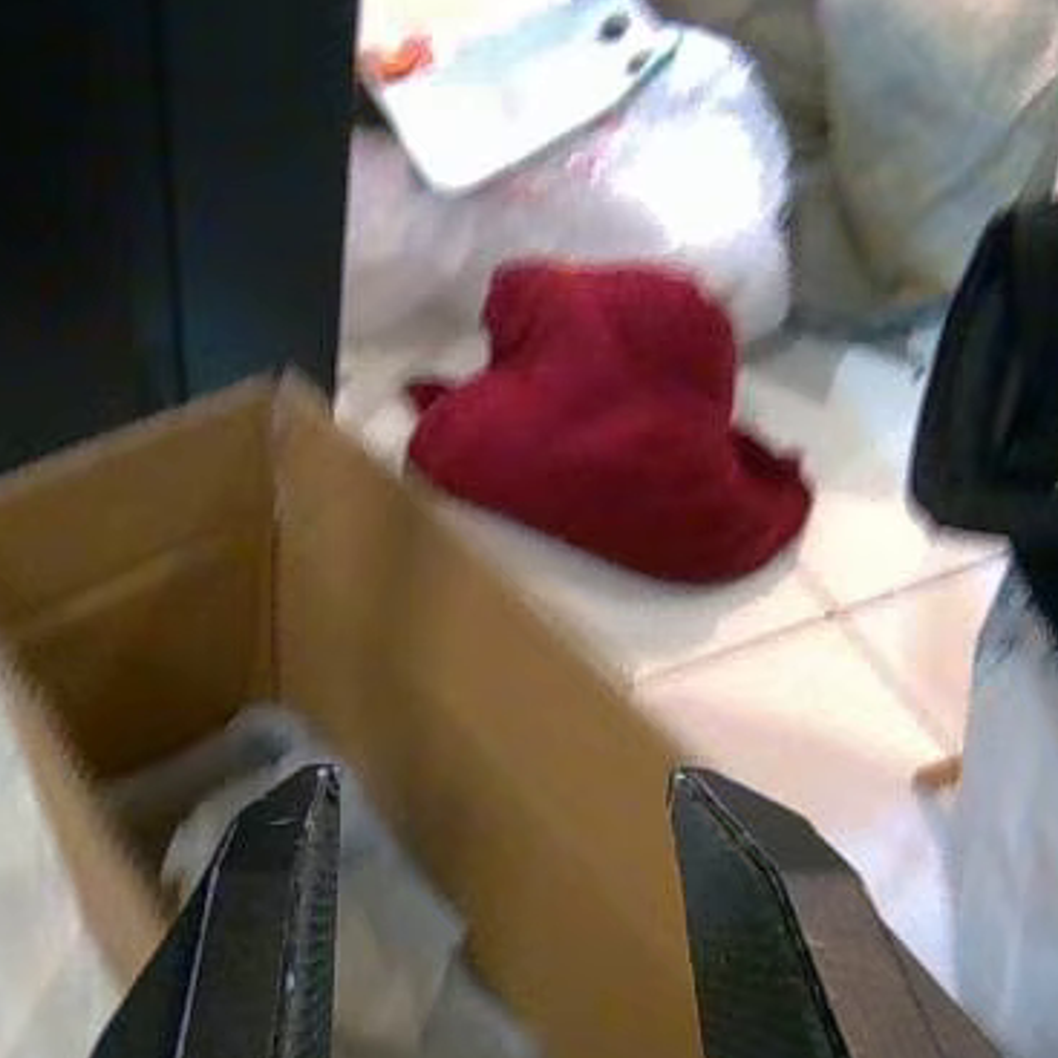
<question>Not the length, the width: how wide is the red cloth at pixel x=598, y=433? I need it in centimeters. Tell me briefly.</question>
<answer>Maybe 31.7 centimetres.</answer>
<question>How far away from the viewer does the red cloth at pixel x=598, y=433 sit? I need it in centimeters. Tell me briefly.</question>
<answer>The depth is 99.3 centimetres.</answer>
